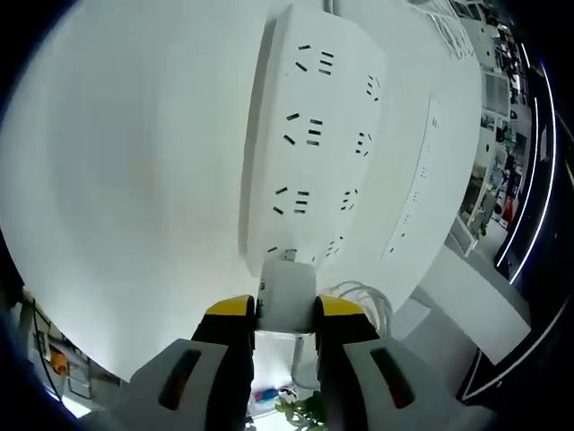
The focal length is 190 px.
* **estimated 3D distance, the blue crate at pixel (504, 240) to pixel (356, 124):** Not in view.
* **charger pixel:** (287, 299)
* **distance from camera to pixel (421, 227):** 34.0 centimetres.
* **measured depth of pixel (395, 300):** 58.9 centimetres.
